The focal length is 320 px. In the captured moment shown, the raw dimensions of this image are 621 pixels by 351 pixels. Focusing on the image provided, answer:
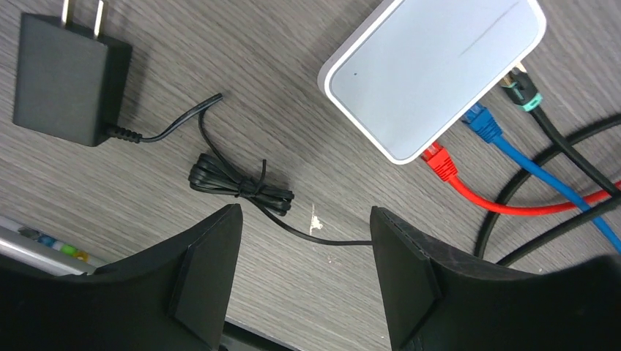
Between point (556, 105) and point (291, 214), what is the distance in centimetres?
18.4

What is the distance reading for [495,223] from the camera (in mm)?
232

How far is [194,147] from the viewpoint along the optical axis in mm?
180

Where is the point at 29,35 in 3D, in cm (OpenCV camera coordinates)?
(-11.4, -5.7, 12.7)

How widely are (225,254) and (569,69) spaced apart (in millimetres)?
226

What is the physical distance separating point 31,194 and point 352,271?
205 mm

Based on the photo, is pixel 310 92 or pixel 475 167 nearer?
pixel 310 92

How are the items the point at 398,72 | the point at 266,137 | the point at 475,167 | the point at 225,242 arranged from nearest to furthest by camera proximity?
the point at 225,242 → the point at 398,72 → the point at 266,137 → the point at 475,167

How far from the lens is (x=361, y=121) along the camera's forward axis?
16.4cm

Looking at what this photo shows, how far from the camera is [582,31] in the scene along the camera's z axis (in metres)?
0.184

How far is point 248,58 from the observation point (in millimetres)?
166

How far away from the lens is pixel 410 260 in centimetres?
9.3

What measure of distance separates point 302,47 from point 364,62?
3.6 cm

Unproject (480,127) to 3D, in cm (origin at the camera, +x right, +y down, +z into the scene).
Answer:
(10.0, -2.8, 18.4)

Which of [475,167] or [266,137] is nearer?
[266,137]

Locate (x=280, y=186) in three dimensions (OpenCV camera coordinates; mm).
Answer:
(-18, 7, 197)

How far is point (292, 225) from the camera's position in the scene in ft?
0.685

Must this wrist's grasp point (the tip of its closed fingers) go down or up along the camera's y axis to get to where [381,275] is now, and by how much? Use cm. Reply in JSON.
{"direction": "down", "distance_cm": 2.2}

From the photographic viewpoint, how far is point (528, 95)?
0.587ft

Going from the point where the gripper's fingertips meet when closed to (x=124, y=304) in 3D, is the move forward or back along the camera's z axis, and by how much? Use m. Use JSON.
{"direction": "back", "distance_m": 0.092}

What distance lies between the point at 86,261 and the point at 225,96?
139 mm

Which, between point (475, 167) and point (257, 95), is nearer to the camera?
point (257, 95)

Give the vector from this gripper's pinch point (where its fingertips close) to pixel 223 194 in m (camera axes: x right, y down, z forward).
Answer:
(-0.047, -0.008, 0.034)

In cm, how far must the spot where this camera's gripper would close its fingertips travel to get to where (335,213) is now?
6.4

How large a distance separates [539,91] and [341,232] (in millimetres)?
154

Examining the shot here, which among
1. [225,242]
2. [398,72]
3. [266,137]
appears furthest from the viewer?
[266,137]

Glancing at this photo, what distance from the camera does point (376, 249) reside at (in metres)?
0.141
